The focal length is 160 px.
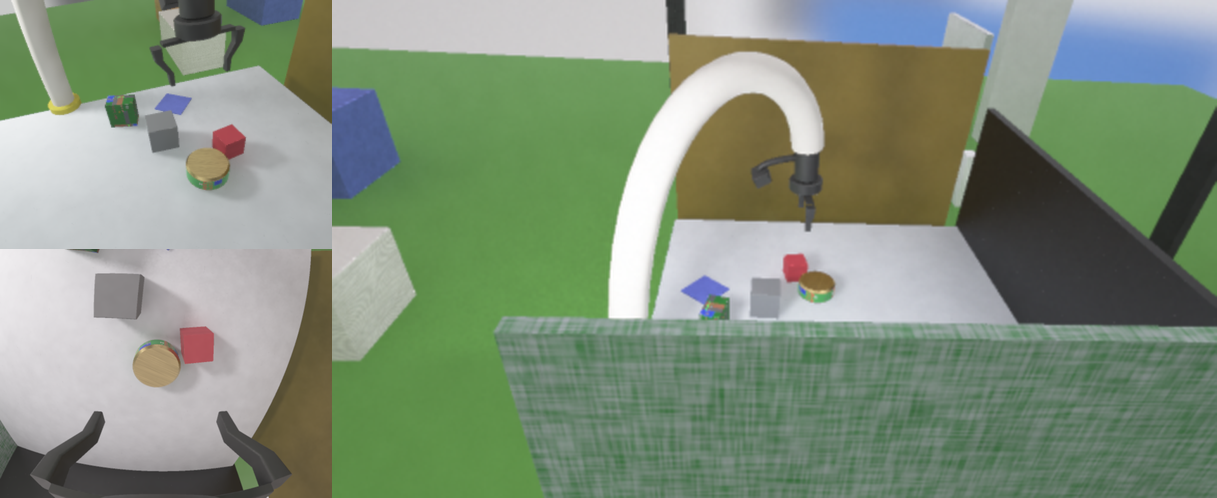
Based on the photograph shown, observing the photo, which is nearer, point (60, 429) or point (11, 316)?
point (11, 316)

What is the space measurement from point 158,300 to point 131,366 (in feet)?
0.446

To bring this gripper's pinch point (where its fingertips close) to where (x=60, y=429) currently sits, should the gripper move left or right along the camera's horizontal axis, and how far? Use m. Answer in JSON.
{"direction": "left", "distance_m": 0.317}

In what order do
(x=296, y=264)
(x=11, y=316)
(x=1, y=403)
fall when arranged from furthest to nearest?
(x=1, y=403) > (x=11, y=316) > (x=296, y=264)

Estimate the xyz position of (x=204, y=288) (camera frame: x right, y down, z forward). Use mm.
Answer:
(66, -146, 249)

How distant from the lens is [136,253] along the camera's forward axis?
215mm

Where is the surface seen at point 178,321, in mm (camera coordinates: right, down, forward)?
(21, -91, 278)

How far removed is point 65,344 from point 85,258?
0.558ft

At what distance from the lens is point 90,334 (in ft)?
0.917

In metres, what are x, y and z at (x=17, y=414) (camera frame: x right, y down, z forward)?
(-0.499, 0.139, 0.381)

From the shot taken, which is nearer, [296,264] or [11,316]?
[296,264]

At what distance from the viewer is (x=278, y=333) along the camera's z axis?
0.957ft

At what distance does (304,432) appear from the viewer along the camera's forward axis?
0.350 metres

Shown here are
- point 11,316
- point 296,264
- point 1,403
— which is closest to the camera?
point 296,264

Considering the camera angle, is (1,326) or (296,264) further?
(1,326)

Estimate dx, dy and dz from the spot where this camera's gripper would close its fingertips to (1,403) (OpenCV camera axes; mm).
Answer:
(-567, 69, 237)

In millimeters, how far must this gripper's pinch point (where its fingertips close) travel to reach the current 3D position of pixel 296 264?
396

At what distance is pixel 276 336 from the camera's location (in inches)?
11.63

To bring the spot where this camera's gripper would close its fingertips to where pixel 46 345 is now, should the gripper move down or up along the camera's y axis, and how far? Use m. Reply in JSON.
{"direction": "up", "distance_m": 0.093}

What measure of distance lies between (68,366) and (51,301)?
14.1 centimetres

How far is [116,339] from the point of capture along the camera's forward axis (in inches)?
11.34

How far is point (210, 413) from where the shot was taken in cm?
39.1

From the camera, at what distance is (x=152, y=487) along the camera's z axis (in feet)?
1.538

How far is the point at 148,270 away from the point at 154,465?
22.10 inches

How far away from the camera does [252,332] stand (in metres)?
0.291

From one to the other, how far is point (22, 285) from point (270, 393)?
641 mm

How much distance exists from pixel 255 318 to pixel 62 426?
1.845 feet
